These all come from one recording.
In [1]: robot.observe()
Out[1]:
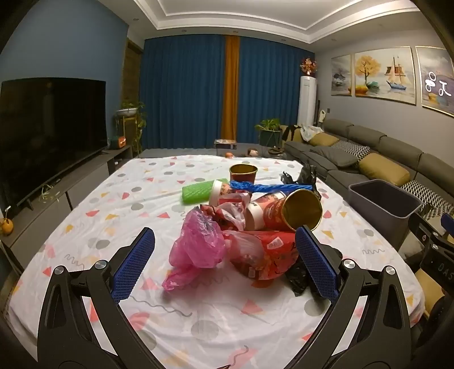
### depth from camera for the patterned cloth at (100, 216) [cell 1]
32.9 cm

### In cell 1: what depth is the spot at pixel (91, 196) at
40.3 cm

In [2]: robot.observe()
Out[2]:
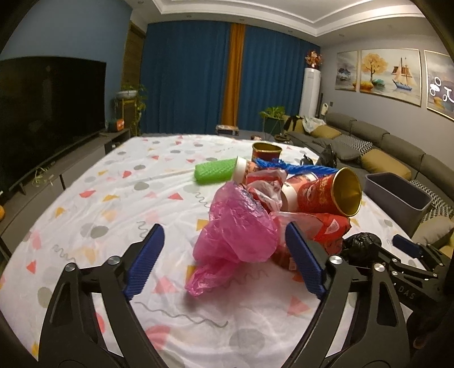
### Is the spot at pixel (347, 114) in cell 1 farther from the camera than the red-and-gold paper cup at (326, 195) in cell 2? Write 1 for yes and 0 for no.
1

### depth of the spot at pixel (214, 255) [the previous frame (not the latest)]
17.5 cm

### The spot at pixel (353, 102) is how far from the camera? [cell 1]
199.1 cm

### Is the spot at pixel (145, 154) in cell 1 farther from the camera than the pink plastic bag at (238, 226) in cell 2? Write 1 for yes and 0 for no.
1

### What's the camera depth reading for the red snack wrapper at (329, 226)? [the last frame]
14.2 cm

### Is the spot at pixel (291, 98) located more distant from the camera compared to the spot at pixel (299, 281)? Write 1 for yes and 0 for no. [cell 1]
1

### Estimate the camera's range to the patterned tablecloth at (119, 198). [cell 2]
28.3 cm

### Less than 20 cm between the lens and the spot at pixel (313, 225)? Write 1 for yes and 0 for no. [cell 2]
1

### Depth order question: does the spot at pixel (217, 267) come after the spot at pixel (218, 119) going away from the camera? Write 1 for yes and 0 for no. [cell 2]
0

